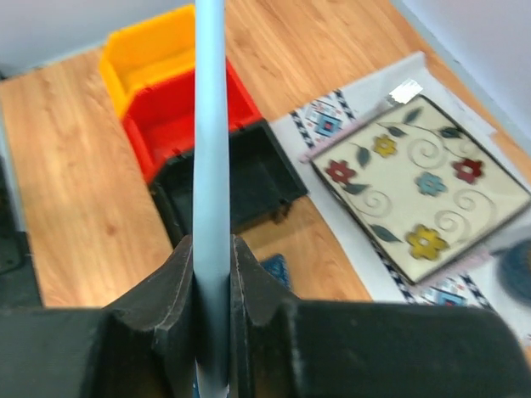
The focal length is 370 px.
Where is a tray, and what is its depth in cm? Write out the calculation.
Pixel: (426, 191)
Edge pixels: (374, 120), (472, 245)
Apparent span = sqrt((472 - 374)**2 + (245 - 120)**2) = 159 px
Physical span ~ 20.9 cm
Depth = focal length * physical span / apparent span = 370 * 20.9 / 159 = 48.6 cm
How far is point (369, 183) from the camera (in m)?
0.50
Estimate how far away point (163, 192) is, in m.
0.49
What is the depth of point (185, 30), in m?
0.59
